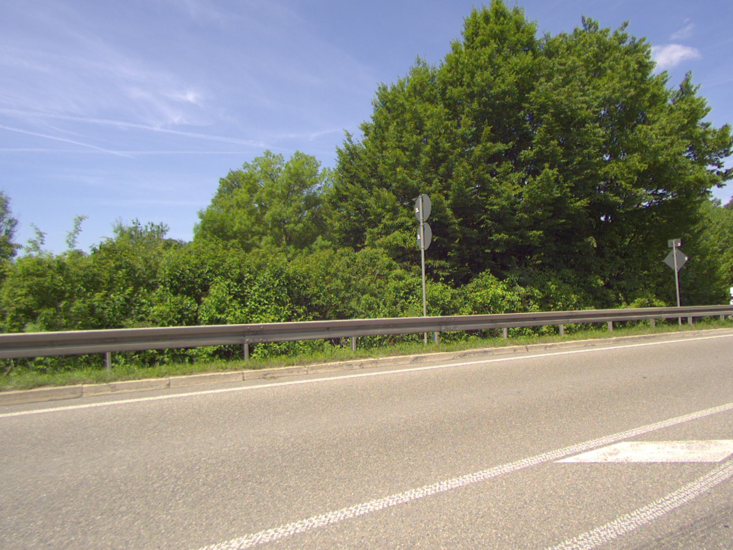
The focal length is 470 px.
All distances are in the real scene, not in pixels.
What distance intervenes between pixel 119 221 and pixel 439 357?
37680 millimetres

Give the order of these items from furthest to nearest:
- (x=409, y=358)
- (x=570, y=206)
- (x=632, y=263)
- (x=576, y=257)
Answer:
1. (x=632, y=263)
2. (x=576, y=257)
3. (x=570, y=206)
4. (x=409, y=358)

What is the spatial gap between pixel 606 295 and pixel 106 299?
601 inches

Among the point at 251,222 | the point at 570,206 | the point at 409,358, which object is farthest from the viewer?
the point at 251,222

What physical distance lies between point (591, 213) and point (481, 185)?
227 inches

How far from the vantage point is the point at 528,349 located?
992 cm

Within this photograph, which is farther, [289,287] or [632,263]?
[632,263]

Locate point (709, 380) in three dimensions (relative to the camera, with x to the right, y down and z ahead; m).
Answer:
(5.27, 1.55, 7.12)

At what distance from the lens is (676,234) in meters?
18.9

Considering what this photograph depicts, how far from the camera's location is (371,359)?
801cm

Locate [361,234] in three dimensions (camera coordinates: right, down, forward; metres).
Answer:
(-0.18, -1.45, 17.59)

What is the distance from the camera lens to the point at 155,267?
9.79 m

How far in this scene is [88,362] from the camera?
8.29 metres

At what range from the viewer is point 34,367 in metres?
8.29

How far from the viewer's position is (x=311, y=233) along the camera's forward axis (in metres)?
27.5

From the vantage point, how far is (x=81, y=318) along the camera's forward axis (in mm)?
8284

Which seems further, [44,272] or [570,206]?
[570,206]

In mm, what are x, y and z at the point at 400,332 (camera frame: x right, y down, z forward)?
(771, 1243, 10557)

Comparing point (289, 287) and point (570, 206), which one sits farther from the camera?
point (570, 206)

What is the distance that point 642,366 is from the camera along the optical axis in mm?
8129

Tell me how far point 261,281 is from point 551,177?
10.2m

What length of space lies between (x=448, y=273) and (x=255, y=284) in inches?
253

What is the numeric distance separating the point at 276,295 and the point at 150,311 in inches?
106
